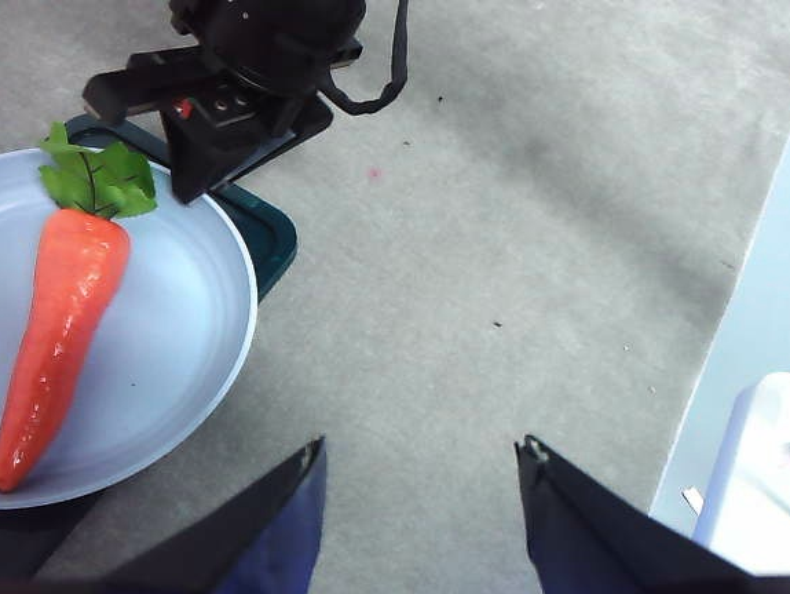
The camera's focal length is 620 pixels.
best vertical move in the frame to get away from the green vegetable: down
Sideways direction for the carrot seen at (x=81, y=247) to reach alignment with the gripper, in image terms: right.
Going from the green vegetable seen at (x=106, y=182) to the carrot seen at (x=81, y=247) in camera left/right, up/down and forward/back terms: 0.3 centimetres to the left, 3.6 centimetres down and 1.9 centimetres back.
